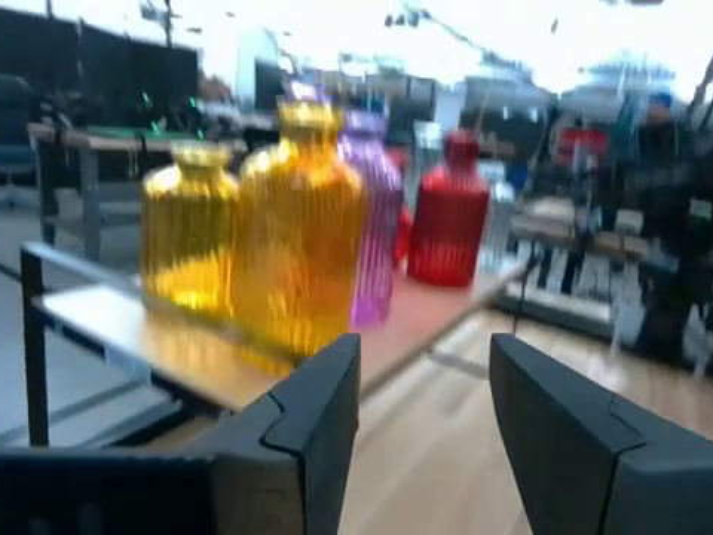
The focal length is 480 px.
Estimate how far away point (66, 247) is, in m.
3.40
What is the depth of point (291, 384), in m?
0.08
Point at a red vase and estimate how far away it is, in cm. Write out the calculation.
Pixel: (452, 192)
Edge pixels: (436, 284), (466, 131)
Size in the image = √((466 - 436)² + (284 - 131)²) = 156 px
Actual size ≈ 12.4 cm
Depth = focal length · actual size / size in the image = 480 · 12.4 / 156 = 38.2 cm
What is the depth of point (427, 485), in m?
0.38
